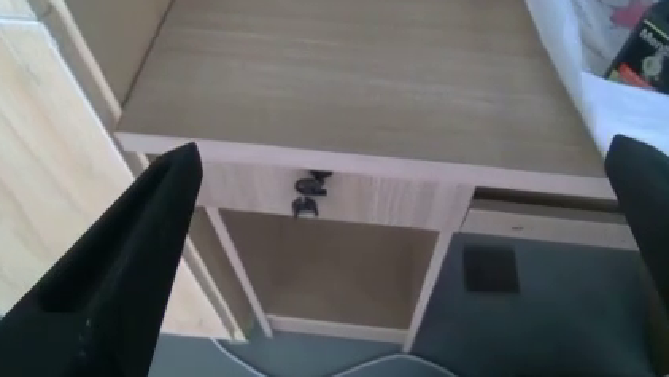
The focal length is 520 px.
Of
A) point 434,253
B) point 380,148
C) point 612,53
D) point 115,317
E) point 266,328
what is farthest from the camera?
point 266,328

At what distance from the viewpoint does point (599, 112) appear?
0.353m

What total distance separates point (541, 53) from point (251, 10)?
11.30 inches

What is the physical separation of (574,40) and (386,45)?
0.185 m

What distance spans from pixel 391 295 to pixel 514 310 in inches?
11.54

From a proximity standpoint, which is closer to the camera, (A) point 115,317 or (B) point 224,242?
(A) point 115,317

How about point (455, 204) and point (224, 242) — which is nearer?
point (455, 204)

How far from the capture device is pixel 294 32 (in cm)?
50.7

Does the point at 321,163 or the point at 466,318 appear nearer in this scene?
the point at 321,163

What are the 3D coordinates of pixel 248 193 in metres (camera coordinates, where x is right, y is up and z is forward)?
(-0.086, -0.005, 0.528)

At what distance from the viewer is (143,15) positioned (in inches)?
18.79

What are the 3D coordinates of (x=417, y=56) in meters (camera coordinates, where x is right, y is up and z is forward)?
(0.078, 0.124, 0.491)

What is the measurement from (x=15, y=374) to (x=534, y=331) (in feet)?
3.638

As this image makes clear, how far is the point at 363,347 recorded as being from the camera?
1.038m

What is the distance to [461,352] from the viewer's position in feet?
3.384

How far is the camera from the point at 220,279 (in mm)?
810

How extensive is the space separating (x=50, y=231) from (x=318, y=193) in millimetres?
381

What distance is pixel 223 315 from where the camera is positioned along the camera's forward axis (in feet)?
2.911

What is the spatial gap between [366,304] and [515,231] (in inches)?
18.33

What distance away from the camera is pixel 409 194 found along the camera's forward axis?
0.500m

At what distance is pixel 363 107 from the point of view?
45.6cm

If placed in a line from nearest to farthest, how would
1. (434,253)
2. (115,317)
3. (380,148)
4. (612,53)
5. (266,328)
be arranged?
(115,317) < (380,148) < (612,53) < (434,253) < (266,328)

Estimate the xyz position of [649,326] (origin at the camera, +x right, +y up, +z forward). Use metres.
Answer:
(0.634, -0.279, 1.034)
